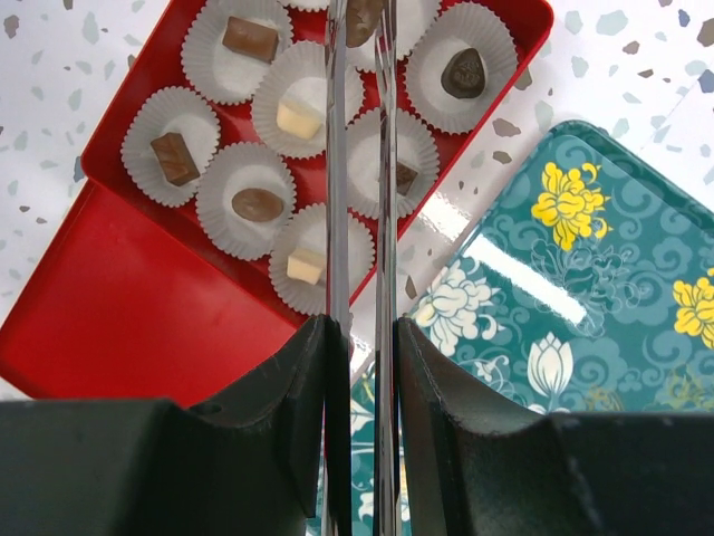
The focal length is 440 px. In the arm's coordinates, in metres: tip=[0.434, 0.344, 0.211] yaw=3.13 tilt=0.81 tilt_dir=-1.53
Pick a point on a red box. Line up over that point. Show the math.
Red box: pixel (132, 307)
Where the gripper would land: (379, 280)
Error right in the image ≈ -0.203 m
Error up in the image ≈ -0.024 m
Image right, in the arm's axes = (cos(yaw), sin(yaw)) = (cos(3.13), sin(3.13)) = (-1.000, 0.012)
Image up, in the arm's axes = (-sin(yaw), cos(yaw)) = (-0.012, -1.000)
Move = error right · image right + error up · image up = -0.203 · (-1.000, 0.012) + (-0.024) · (-0.012, -1.000) = (0.203, 0.022) m
Goal = tip + move = (0.434, 0.344) + (0.203, 0.022) = (0.637, 0.366) m
Length of the move = √(0.203² + 0.022²) = 0.204 m
Lined up already (within 0.02 m)? 0.204 ≥ 0.02, so no
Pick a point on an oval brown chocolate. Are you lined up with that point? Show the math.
Oval brown chocolate: pixel (259, 206)
Where the gripper would land: (379, 280)
Error right in the image ≈ -0.086 m
Error up in the image ≈ 0.055 m
Image right, in the arm's axes = (cos(yaw), sin(yaw)) = (cos(3.13), sin(3.13)) = (-1.000, 0.012)
Image up, in the arm's axes = (-sin(yaw), cos(yaw)) = (-0.012, -1.000)
Move = error right · image right + error up · image up = -0.086 · (-1.000, 0.012) + 0.055 · (-0.012, -1.000) = (0.085, -0.056) m
Goal = tip + move = (0.434, 0.344) + (0.085, -0.056) = (0.519, 0.288) m
Length of the move = √(0.085² + (-0.056)²) = 0.102 m
Lined up (within 0.02 m)? 0.102 ≥ 0.02, so no
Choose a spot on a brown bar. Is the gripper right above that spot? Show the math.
Brown bar: pixel (251, 39)
Where the gripper would land: (379, 280)
Error right in the image ≈ -0.089 m
Error up in the image ≈ 0.170 m
Image right, in the arm's axes = (cos(yaw), sin(yaw)) = (cos(3.13), sin(3.13)) = (-1.000, 0.012)
Image up, in the arm's axes = (-sin(yaw), cos(yaw)) = (-0.012, -1.000)
Move = error right · image right + error up · image up = -0.089 · (-1.000, 0.012) + 0.170 · (-0.012, -1.000) = (0.087, -0.171) m
Goal = tip + move = (0.434, 0.344) + (0.087, -0.171) = (0.521, 0.173) m
Length of the move = √(0.087² + (-0.171)²) = 0.192 m
Lined up (within 0.02 m)? 0.192 ≥ 0.02, so no
